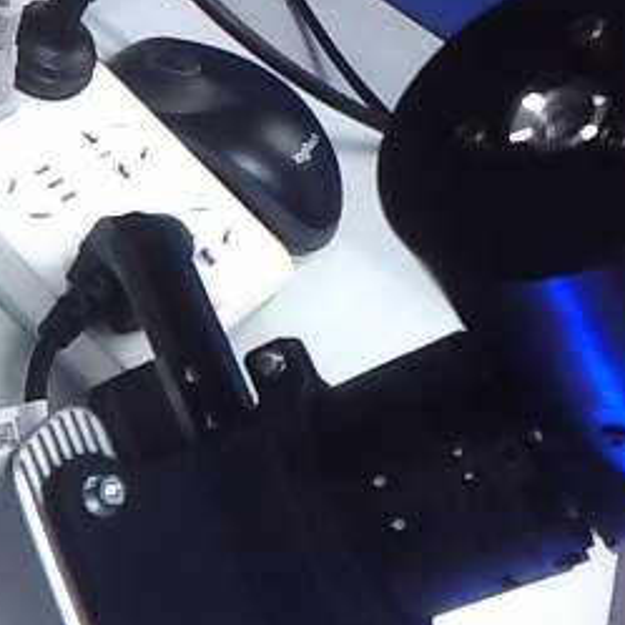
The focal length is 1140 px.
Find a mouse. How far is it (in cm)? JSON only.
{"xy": [229, 136], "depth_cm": 42.1}
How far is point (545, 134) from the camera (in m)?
0.165
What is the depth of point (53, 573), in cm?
17.7
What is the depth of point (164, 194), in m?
0.397
